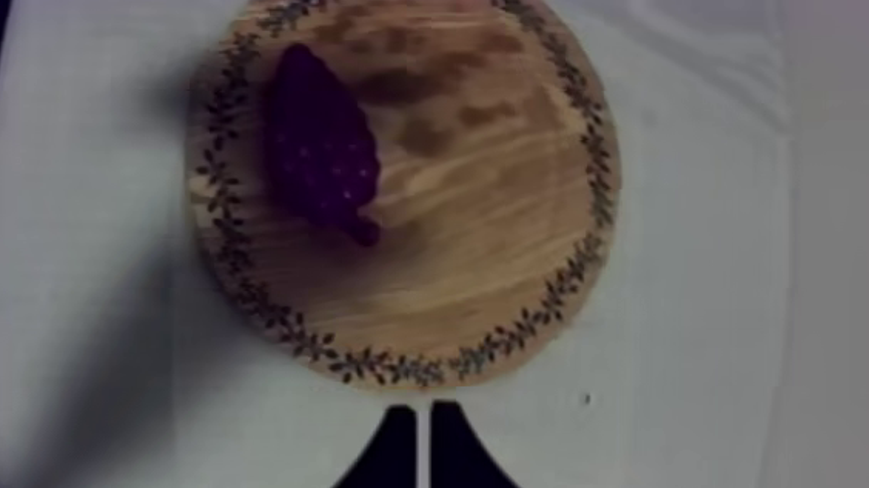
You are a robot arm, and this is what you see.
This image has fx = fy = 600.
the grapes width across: 2.6 in.
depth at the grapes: 12.5 in.
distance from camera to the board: 16.0 in.
